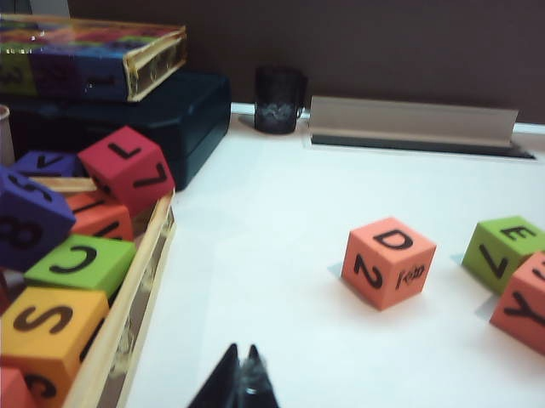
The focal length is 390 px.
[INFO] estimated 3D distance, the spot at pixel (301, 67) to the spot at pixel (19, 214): 53.9 cm.
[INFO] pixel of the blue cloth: No blue cloth visible.
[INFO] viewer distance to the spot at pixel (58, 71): 43.6 cm.
